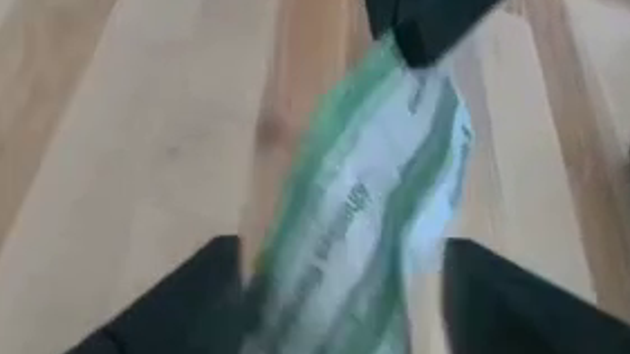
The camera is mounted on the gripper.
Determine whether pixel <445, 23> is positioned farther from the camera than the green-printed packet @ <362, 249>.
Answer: Yes.
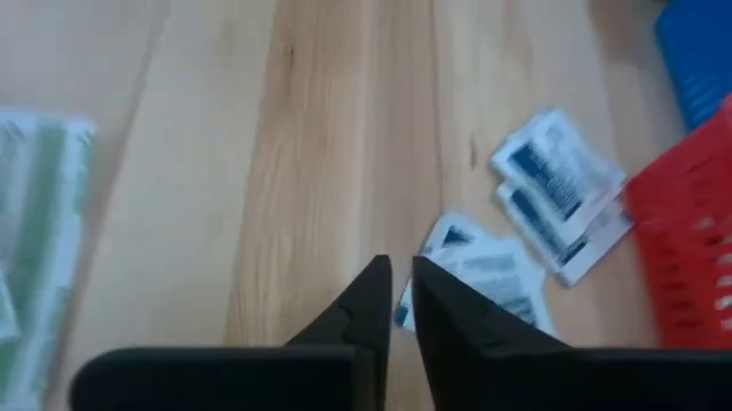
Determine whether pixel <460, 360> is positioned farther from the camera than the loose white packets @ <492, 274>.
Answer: No.
